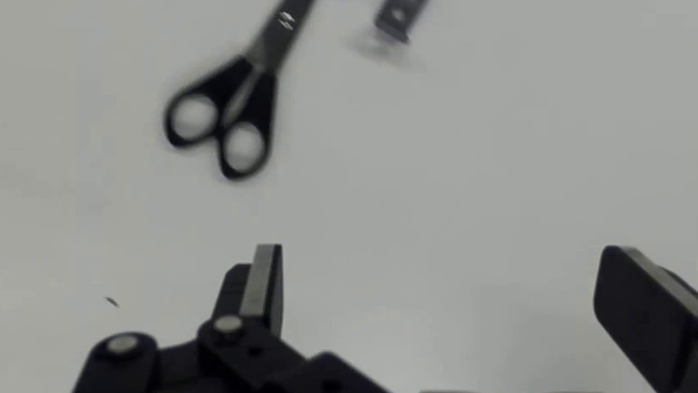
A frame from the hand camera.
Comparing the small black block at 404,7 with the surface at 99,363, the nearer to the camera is the surface at 99,363.
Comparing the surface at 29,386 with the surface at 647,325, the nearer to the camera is the surface at 647,325.
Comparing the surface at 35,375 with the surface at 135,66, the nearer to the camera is the surface at 135,66.
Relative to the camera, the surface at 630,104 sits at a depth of 287 millimetres.
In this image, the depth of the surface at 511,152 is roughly 290 millimetres.
